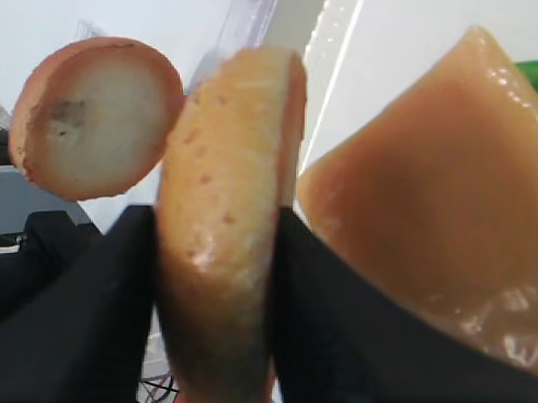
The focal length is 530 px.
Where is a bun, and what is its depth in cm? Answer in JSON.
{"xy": [99, 108], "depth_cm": 27.1}
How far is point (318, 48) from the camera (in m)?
0.249
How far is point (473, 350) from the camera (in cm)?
6.5
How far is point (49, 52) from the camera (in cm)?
45.0
